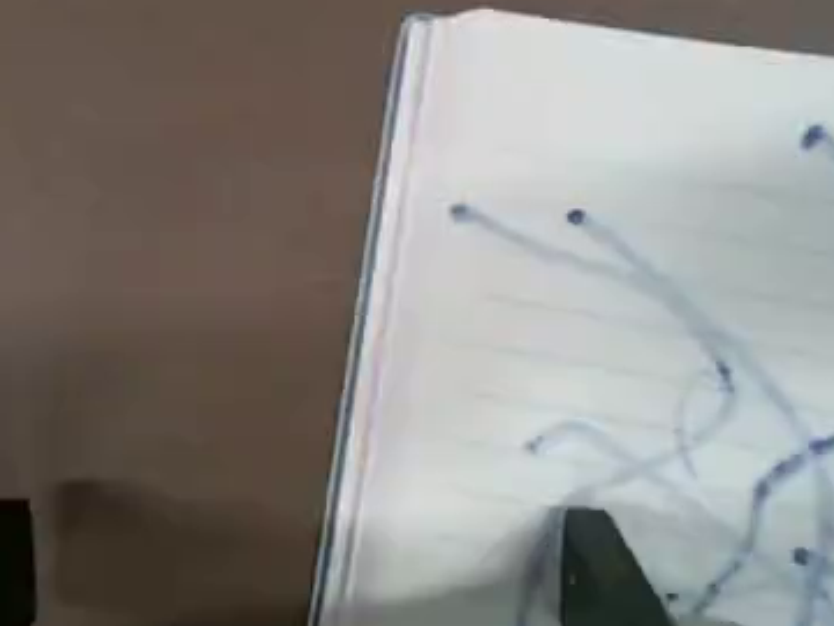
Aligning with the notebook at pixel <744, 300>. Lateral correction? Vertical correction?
Aligning the claw with the notebook at pixel <744, 300> in the tool frame takes 2.8 inches to the right and 1.6 inches up.

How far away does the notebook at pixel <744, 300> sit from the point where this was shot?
By my estimate, the notebook at pixel <744, 300> is 5.6 inches from the camera.

